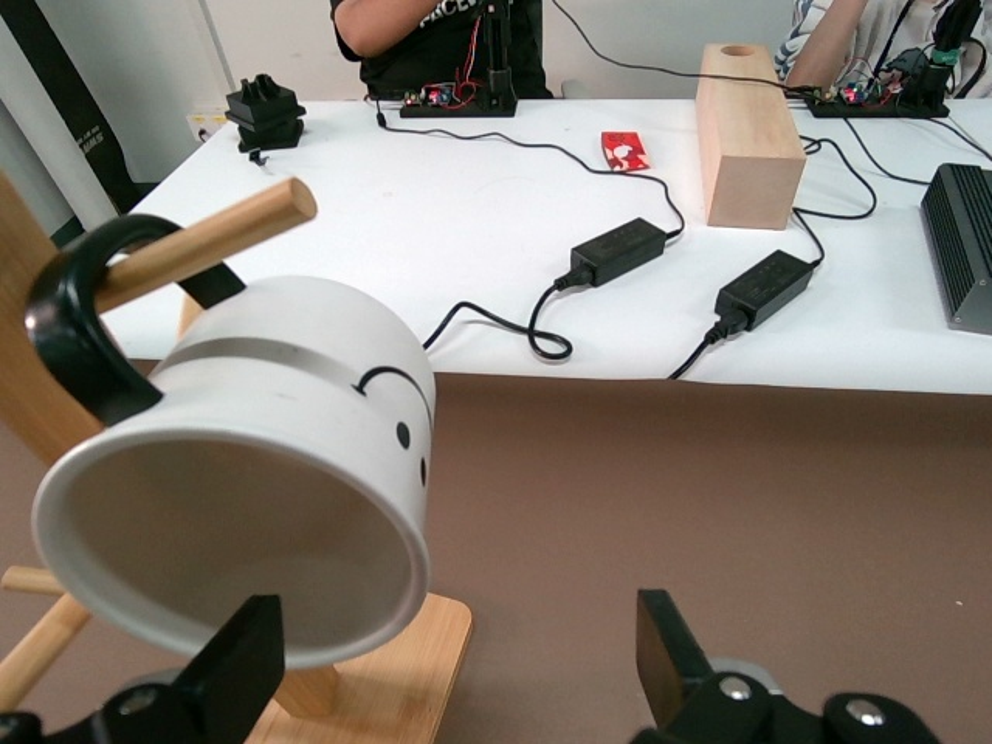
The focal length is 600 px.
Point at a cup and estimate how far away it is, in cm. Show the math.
Position in the image: (250, 465)
Edge pixels: (139, 638), (422, 349)
Size in the image = sqrt((422 - 139)**2 + (638 - 349)**2) = 404 px
Real size ~ 11.6 cm
Depth = focal length * real size / size in the image = 600 * 11.6 / 404 = 17.2 cm
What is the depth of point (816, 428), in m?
0.496
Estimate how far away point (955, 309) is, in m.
0.590
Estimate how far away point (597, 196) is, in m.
0.800
